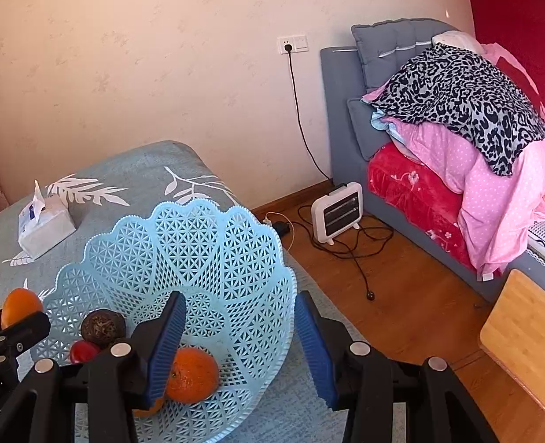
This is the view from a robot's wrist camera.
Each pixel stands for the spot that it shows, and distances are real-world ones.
<question>The point at (200, 250) to the point at (396, 117), how far?</question>
<answer>1205 millimetres.</answer>
<question>Distance of the point at (63, 269) from the lens?</question>
<answer>191 millimetres.</answer>
<question>Which is closer: the point at (401, 186), the point at (75, 116)?</question>
<answer>The point at (75, 116).</answer>
<question>From the camera, how far is the point at (410, 215)?</question>
<answer>1152 millimetres.</answer>
<question>Find the depth of the point at (367, 299).</question>
<answer>1052 millimetres.</answer>
<question>Compute the depth of the point at (396, 117) in camera coordinates.</question>
<answer>1111 millimetres.</answer>
